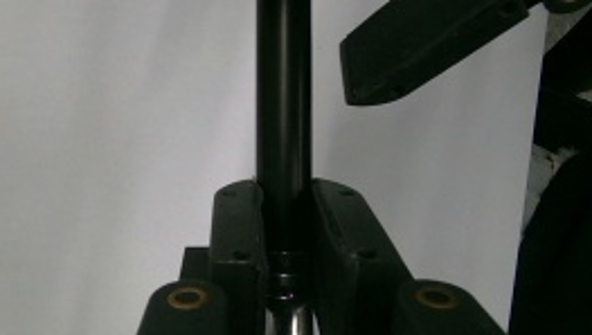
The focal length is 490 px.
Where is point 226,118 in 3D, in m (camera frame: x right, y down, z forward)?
(-0.031, -0.021, 0.209)

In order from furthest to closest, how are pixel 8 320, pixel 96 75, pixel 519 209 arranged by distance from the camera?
pixel 519 209, pixel 96 75, pixel 8 320

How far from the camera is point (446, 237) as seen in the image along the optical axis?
0.713 feet

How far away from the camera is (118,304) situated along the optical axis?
0.593ft

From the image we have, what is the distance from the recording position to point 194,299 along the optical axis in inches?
2.64

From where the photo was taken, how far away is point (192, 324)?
0.06 m

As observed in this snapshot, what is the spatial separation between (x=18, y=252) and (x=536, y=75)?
0.24 metres

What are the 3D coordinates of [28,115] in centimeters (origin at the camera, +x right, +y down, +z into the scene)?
(-11.1, -2.2, 19.0)

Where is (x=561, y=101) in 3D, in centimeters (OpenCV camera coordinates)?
(27.5, -6.7, 55.2)

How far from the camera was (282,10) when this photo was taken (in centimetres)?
8.7

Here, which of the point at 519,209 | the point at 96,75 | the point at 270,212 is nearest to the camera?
the point at 270,212

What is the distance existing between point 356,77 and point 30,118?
0.14m

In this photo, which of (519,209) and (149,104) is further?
(519,209)

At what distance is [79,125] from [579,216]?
29.7 centimetres

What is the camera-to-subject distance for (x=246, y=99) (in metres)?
0.21

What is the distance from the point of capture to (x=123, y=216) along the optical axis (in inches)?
7.45

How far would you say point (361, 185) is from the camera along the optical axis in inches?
8.45

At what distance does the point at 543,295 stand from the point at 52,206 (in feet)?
0.88

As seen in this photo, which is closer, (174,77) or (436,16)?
(436,16)

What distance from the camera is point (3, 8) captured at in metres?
0.20

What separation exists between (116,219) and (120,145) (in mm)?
31

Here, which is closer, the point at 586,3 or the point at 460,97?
the point at 586,3

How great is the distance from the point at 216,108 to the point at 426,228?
0.10 m
